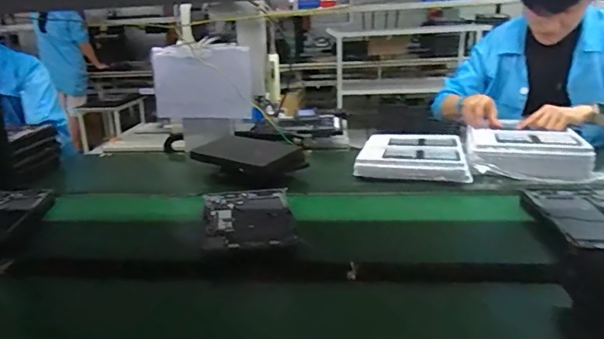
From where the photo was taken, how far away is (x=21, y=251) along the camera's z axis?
0.78m

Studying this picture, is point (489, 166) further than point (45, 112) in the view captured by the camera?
No

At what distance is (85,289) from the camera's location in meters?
0.69

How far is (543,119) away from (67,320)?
115.9 cm

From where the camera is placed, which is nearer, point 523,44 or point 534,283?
point 534,283

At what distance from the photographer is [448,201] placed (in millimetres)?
966

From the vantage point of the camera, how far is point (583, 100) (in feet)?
4.36

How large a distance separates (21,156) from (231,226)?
67.2 cm

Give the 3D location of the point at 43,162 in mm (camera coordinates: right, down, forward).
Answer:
(-707, -18, 1214)

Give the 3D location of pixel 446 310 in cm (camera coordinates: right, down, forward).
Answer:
(22.0, 21.7, 73.2)

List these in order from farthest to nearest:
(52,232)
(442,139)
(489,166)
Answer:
(442,139)
(489,166)
(52,232)

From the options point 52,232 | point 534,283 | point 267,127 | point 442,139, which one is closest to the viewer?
point 534,283

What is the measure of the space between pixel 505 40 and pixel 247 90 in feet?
2.51

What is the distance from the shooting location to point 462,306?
0.73 metres

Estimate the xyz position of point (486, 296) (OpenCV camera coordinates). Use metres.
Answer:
(0.274, 0.190, 0.715)

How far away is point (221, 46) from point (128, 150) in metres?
0.48

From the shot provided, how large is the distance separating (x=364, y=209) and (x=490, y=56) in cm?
76.1

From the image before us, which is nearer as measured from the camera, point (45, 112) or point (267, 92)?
point (267, 92)

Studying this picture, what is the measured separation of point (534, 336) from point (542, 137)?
0.64m

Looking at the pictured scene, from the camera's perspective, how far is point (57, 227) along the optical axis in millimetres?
843

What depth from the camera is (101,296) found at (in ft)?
2.25

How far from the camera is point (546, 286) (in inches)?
26.90

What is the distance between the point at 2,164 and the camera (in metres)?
1.08
